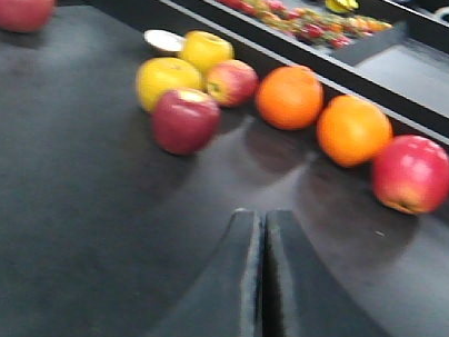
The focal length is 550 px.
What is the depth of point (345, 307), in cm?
8.0
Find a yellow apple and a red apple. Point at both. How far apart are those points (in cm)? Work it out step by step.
Yellow apple: pixel (160, 75), depth: about 70.8 cm
Red apple: pixel (412, 170), depth: about 66.6 cm
Gap in the image plane: about 33.5 cm
Depth gap = 70.8 - 66.6 = 4.2 cm
Total distance = sqrt(gap in the image plane^2 + depth gap^2) = sqrt(33.5^2 + 4.2^2) = 33.8 cm
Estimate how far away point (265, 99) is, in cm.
79.4
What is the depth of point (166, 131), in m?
0.637
